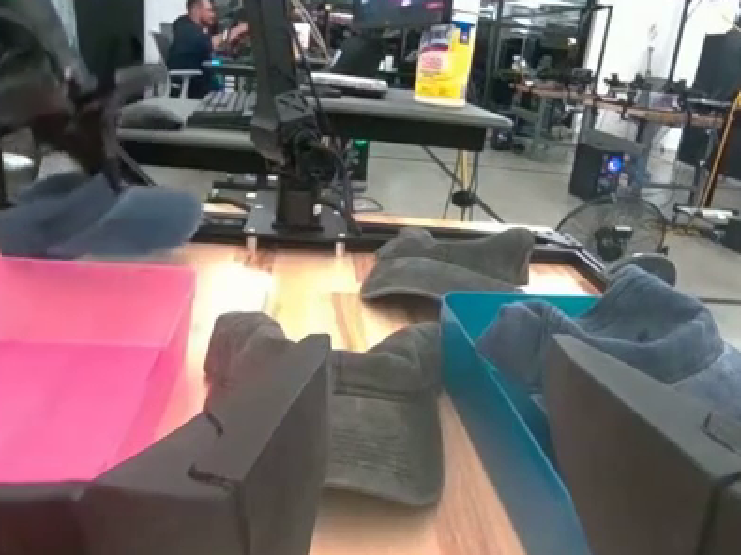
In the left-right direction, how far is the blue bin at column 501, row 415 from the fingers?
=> Close to 5.5 cm right.
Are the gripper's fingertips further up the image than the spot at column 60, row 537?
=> Yes.
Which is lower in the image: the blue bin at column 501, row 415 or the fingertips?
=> In the image, the blue bin at column 501, row 415 appears lower than the fingertips.
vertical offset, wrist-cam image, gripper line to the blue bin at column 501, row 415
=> 15.4 cm down relative to the gripper axis.
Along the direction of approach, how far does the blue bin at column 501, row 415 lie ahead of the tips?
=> The blue bin at column 501, row 415: 20.1 cm.
